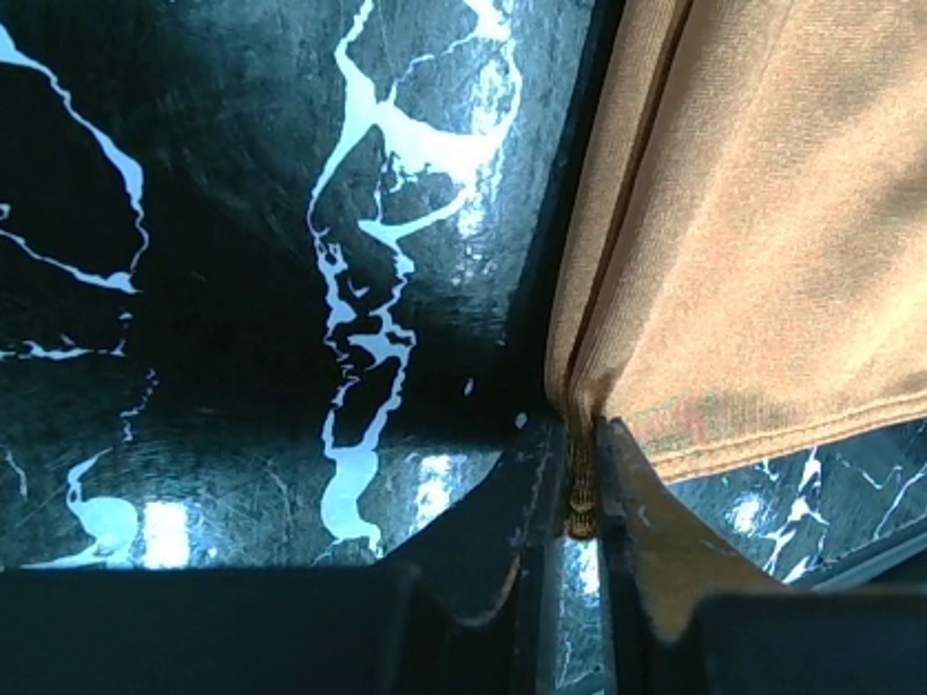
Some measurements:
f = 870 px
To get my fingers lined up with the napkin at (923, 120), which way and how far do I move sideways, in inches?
Right by 2.6 in
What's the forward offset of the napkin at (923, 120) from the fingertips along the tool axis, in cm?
About 5.9 cm
